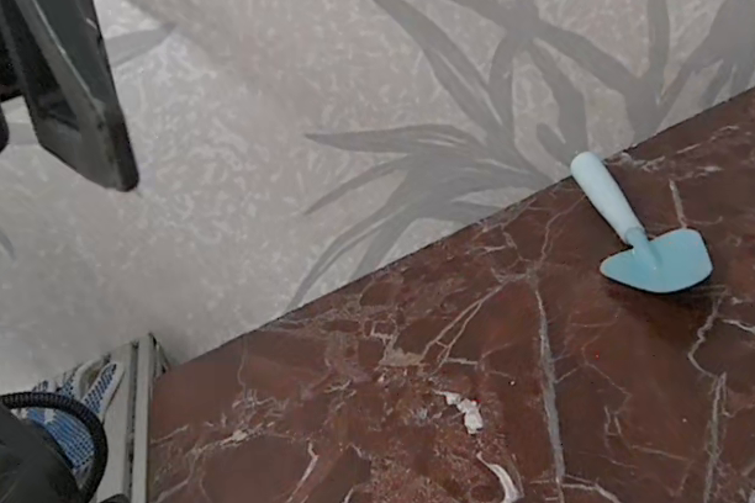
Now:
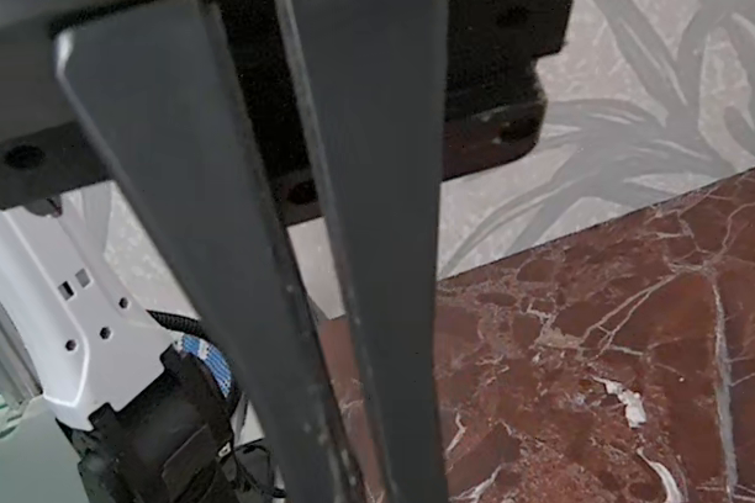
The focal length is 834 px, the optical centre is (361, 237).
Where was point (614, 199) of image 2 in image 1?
[446, 218]
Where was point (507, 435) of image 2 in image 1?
[358, 458]
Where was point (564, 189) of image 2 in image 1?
[398, 213]
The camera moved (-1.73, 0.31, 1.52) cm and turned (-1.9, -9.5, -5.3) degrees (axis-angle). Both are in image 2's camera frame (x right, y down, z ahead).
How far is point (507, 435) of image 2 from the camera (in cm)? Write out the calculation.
Same point in image 1: (358, 458)
Lens distortion: small, but non-square pixels can throw off triangulation
Depth ≈ 54.5 cm
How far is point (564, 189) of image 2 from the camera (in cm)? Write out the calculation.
Same point in image 1: (398, 213)
Lens distortion: small
With the camera's turn undone = (398, 213) rotated by (1.9, 9.5, 5.3) degrees = (542, 195)
Shift in x = 542 - 564 = -22 px
Pixels from centre = 542 - 361 = 181 px
Depth = (focal length × move right - pixels from centre × move ahead) / shift = (834 × (-1.73) - 181 × 1.52) / (-22) = (-1442.82 - 275.12) / (-22) = -1717.94 / (-22) = 78.1 cm
